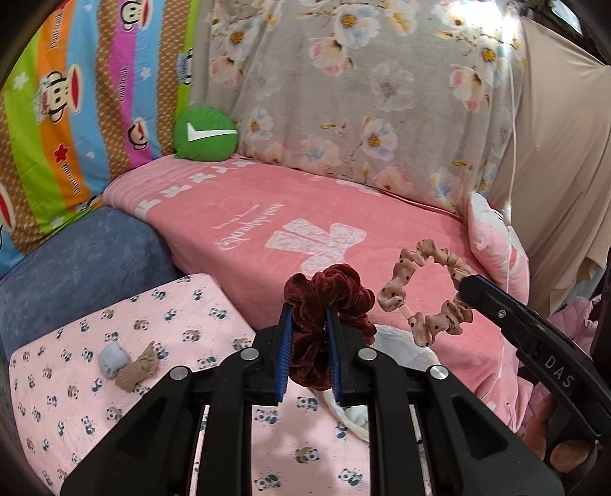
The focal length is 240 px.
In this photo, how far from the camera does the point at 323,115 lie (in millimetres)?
870

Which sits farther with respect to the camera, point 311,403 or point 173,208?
point 173,208

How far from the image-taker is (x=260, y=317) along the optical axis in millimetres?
573

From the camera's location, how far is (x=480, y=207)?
2.276 feet

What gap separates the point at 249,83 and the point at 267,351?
117.3 cm

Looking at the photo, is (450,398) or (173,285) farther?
(173,285)

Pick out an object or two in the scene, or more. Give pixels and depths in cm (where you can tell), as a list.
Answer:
- white tick (206, 132): 97.1 cm
- red scrunchie (328, 301): 11.3 cm
- panda sheet (68, 381)
- pink panda-print cloth (126, 343): 31.4 cm

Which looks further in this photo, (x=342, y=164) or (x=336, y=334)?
(x=342, y=164)

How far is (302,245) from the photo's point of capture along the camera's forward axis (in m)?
0.589

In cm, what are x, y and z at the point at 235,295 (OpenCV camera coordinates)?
(-19.2, 11.6, 57.3)

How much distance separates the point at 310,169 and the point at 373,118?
384mm

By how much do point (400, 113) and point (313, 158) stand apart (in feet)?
1.439

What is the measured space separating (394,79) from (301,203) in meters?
0.609

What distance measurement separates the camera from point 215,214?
2.102 feet

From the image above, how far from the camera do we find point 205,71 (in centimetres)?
82.2

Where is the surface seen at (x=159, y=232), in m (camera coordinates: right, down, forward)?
(-0.474, -0.056, 0.623)

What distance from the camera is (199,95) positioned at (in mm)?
919

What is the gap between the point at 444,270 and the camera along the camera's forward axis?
1.946 feet
